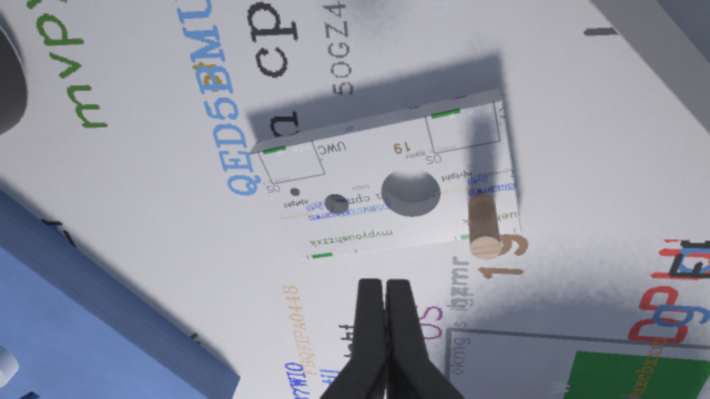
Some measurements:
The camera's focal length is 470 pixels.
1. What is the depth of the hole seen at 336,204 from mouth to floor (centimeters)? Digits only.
0.8
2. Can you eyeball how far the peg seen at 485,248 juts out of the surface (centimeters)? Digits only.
2.4
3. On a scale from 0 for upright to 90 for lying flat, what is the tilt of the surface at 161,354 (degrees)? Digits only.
0
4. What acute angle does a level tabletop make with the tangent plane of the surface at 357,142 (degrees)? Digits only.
0
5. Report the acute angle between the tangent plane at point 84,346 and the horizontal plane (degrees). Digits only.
0
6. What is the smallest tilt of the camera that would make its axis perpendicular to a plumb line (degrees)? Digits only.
53
